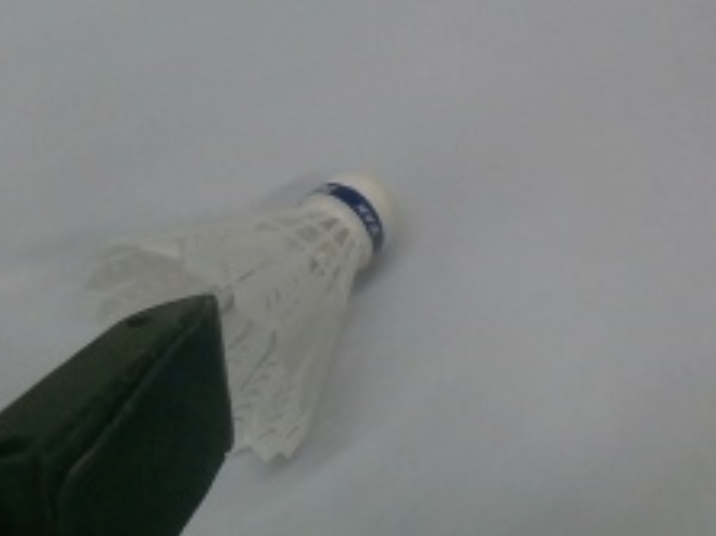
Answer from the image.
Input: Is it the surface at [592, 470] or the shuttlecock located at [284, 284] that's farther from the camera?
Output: surface at [592, 470]
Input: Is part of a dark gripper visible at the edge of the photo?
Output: Yes, at the lower left.
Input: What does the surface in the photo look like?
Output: It is a plain, smooth-looking surface in a pale grey or white colour.
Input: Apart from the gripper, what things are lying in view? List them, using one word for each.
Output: Shuttlecock
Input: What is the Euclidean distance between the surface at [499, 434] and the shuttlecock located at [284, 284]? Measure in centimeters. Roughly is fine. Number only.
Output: 8
